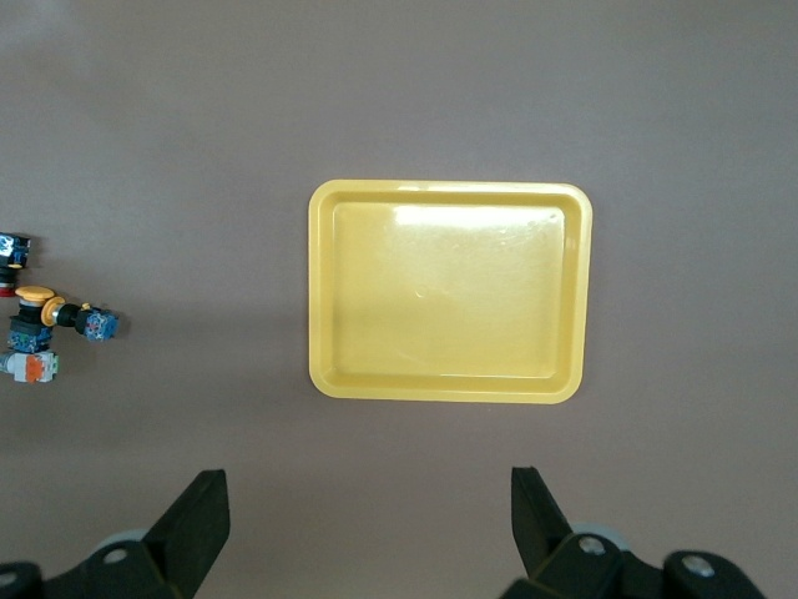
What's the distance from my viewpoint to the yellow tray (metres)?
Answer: 0.601 m
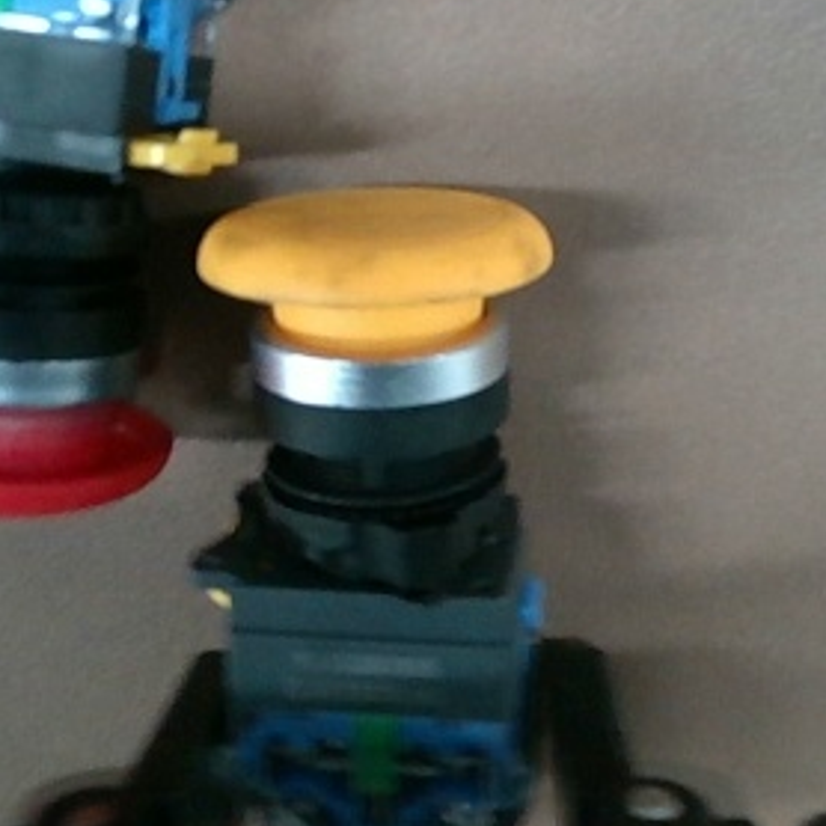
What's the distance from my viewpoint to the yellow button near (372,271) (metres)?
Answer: 0.117 m
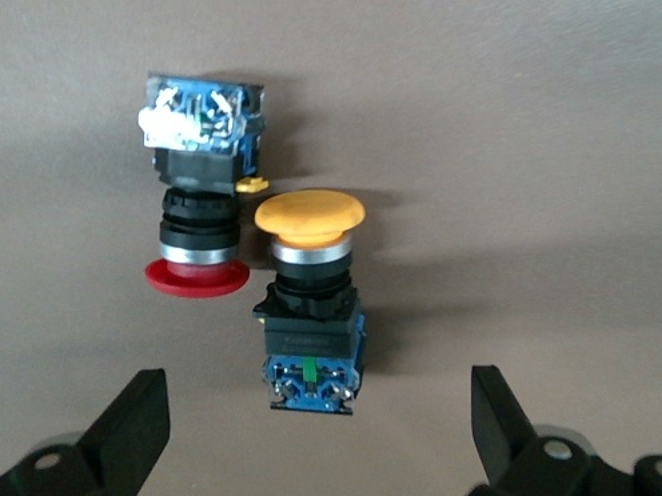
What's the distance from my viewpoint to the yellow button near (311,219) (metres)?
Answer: 0.176 m
